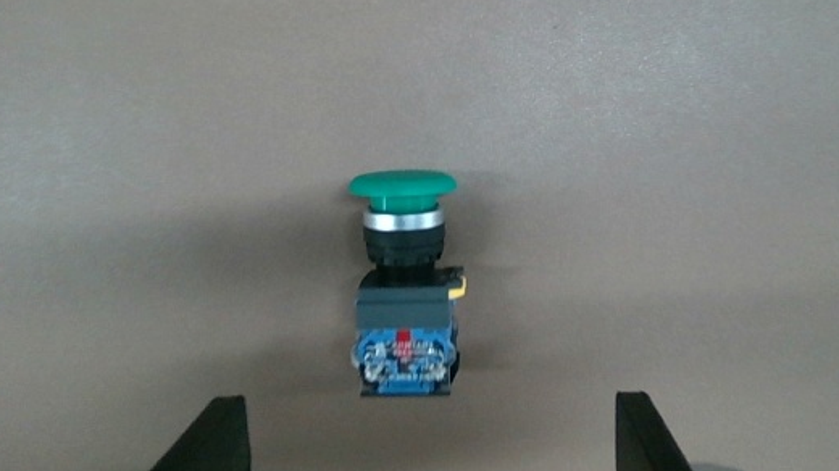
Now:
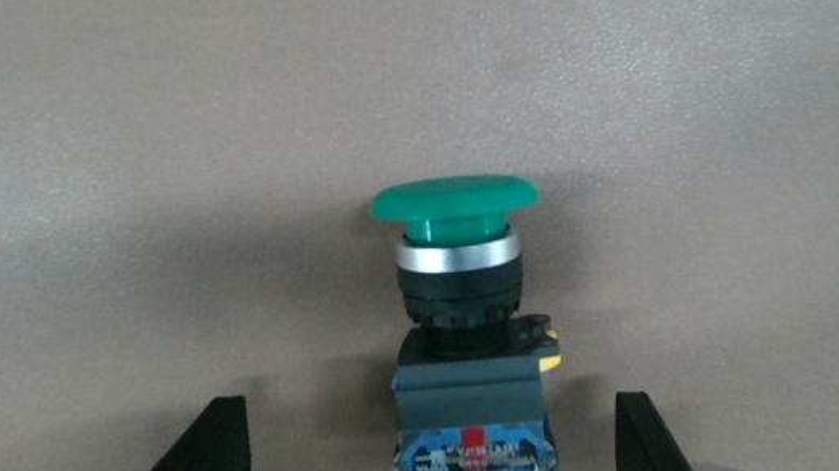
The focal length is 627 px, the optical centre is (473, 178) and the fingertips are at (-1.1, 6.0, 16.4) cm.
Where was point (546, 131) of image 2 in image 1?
[471, 143]
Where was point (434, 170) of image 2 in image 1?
[394, 164]
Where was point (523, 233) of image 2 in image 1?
[448, 210]
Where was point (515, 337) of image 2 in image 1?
[437, 277]
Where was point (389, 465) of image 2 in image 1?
[349, 352]
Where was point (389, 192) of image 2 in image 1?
[362, 177]
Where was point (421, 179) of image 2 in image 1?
[385, 170]
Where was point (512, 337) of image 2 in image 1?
[435, 277]
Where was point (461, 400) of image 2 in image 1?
[398, 312]
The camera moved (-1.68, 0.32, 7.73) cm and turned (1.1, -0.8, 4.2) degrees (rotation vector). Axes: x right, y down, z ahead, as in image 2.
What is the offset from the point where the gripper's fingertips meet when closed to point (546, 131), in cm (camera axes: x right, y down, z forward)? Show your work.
In image 1: (471, 143)
Lens distortion: small
Corrected for the turn = (471, 143) rotated by (-1.1, 0.8, -4.2) degrees = (478, 155)
Parallax in x = 478 − 546 = -68 px
Pixels from centre = 478 − 473 = 5 px
Depth = (focal length × move right − pixels from centre × move ahead) ÷ parallax = (627 × (-1.68) − 5 × 7.73) ÷ (-68) = (-1053.36 − 38.65) ÷ (-68) = -1092.01 ÷ (-68) = 16.1 cm
Right of the camera = (x − centre x) × depth ÷ focal length = (546 − 473) × 16.1 ÷ 627 = 1.9 cm
Down from the camera = (y − centre y) × depth ÷ focal length = (131 − 178) × 16.1 ÷ 627 = -1.2 cm
From the fingertips = (right, down, depth) − fingertips = (1.9, -1.2, 16.1) − (-1.1, 6.0, 16.4) = (3.0, -7.2, -0.3) cm
Between the fingers? no
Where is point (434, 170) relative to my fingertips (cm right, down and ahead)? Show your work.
In image 1: (394, 164)
Lens distortion: small
Corrected for the turn = (394, 164) rotated by (-1.1, 0.8, -4.2) degrees = (403, 182)
Parallax in x = 403 − 434 = -31 px
Pixels from centre = 403 − 473 = -70 px
Depth = (focal length × move right − pixels from centre × move ahead) ÷ parallax = (627 × (-1.68) − (-70) × 7.73) ÷ (-31) = (-1053.36 − (-541.1)) ÷ (-31) = -512.26 ÷ (-31) = 16.5 cm
Right of the camera = (x − centre x) × depth ÷ focal length = (434 − 473) × 16.5 ÷ 627 = -1.0 cm
Down from the camera = (y − centre y) × depth ÷ focal length = (170 − 178) × 16.5 ÷ 627 = -0.2 cm
From the fingertips = (right, down, depth) − fingertips = (-1.0, -0.2, 16.5) − (-1.1, 6.0, 16.4) = (0.1, -6.2, 0.1) cm
Between the fingers? no
